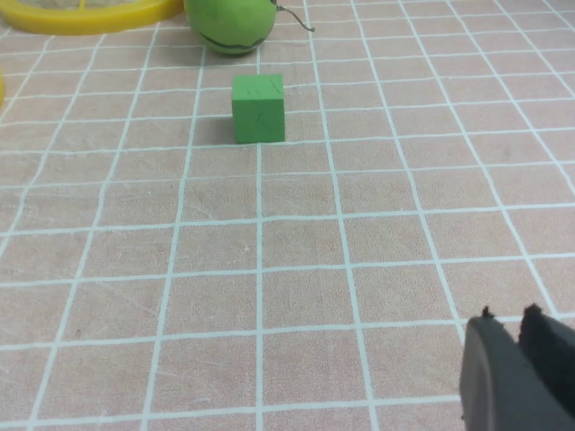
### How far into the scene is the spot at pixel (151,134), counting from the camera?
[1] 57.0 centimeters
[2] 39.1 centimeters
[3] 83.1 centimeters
2

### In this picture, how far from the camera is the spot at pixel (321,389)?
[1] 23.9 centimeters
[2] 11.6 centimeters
1

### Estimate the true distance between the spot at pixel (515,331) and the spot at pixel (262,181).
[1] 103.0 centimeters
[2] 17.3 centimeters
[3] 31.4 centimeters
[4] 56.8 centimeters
2

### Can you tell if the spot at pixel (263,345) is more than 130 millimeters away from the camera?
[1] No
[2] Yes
2

